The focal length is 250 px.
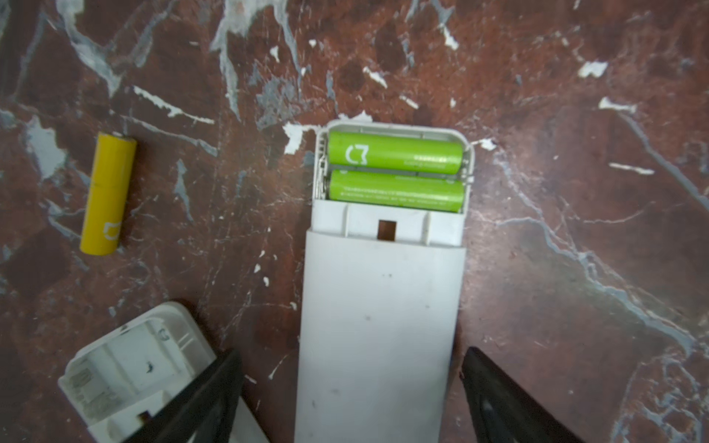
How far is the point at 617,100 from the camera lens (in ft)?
0.28

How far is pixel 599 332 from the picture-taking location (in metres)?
0.10

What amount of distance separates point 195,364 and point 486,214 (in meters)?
0.12

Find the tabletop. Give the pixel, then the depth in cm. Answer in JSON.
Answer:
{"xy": [575, 268], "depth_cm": 9.5}

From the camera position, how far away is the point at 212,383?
0.08 metres

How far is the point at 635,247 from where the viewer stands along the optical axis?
92mm

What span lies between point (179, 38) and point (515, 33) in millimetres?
118

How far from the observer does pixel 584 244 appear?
0.09 m

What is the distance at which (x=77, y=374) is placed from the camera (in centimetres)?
10.0

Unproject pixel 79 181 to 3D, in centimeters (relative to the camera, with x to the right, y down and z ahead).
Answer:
(-11.0, -1.5, 9.9)

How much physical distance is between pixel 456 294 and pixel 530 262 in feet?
0.12

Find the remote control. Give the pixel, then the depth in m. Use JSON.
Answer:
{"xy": [379, 325], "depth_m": 0.082}

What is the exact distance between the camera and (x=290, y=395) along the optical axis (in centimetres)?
10.8

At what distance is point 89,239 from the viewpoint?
0.09 m

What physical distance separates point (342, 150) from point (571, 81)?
8.3 centimetres

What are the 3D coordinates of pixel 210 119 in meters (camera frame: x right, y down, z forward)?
(-0.053, -0.036, 0.093)
